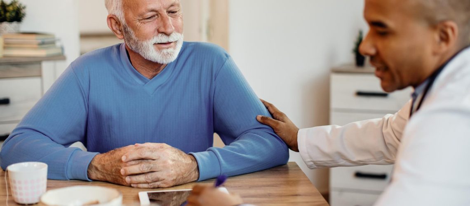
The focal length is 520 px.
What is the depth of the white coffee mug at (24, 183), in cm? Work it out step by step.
Opposite edges: (27, 161), (27, 204)
True span ≈ 9.3 cm
Span in the image = 204 - 161 = 43 px
Depth = focal length · true span / span in the image = 520 · 9.3 / 43 = 112.5 cm
